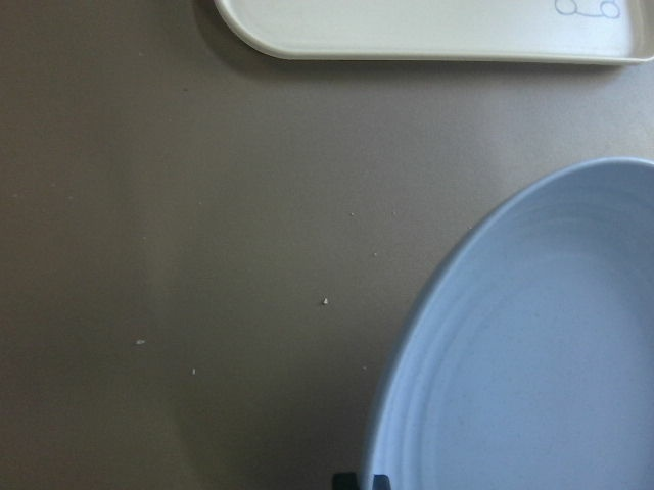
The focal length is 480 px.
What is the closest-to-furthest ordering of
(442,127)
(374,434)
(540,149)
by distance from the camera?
(374,434) → (442,127) → (540,149)

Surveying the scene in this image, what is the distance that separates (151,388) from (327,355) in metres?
0.078

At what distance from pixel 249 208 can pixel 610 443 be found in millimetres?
193

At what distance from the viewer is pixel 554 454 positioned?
0.656 ft

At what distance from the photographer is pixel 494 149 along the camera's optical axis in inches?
10.64

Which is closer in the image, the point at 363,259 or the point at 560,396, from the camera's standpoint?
the point at 560,396

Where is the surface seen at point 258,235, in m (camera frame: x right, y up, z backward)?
(-0.032, 0.006, -0.217)

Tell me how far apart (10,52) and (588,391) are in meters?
0.277

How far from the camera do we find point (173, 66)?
0.210 metres

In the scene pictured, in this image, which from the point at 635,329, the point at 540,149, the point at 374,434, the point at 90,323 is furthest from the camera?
the point at 540,149

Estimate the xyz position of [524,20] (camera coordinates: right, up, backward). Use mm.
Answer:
(118, 136, -284)

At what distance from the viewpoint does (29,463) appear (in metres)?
0.178

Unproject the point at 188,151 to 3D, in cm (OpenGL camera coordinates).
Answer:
(-6.1, 4.2, -20.9)

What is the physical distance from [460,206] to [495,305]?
3.50 inches

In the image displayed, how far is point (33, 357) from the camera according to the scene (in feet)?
0.596

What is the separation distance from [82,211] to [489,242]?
159 mm

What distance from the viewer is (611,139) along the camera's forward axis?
0.306m

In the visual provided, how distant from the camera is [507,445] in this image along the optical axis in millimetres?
191

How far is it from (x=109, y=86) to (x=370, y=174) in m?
0.124

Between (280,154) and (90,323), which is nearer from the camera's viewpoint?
(90,323)

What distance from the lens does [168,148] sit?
206 mm

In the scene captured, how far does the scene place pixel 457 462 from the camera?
0.182 meters

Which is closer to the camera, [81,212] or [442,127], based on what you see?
[81,212]
